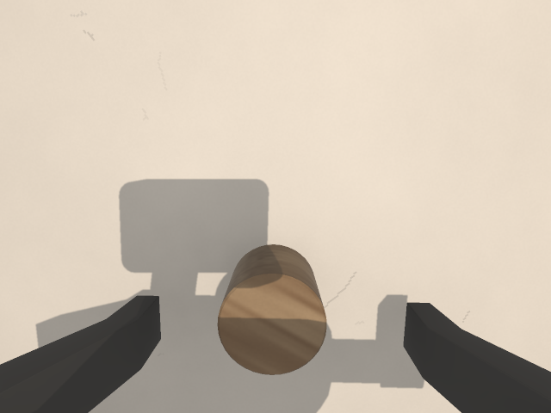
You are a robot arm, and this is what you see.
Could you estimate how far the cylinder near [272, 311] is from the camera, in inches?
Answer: 3.5 inches
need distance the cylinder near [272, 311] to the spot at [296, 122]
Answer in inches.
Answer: 2.4 inches
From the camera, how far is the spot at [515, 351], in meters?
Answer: 0.123 meters
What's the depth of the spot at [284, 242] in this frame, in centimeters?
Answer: 11.6 centimeters
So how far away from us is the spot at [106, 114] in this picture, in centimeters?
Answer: 11.0 centimeters
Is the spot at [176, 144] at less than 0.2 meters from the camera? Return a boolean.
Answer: True
